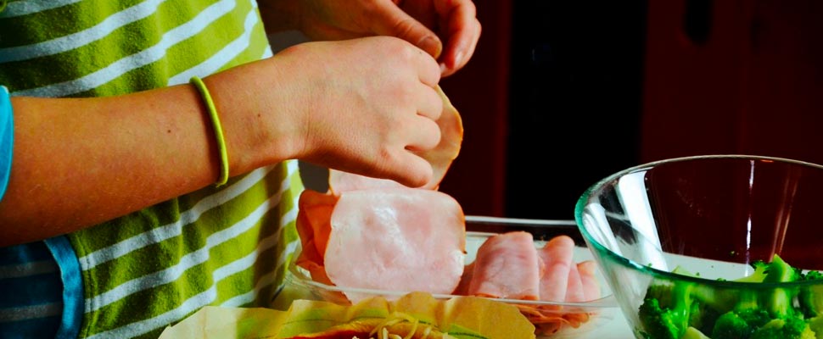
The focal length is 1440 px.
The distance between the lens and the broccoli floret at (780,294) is 77.0 centimeters.
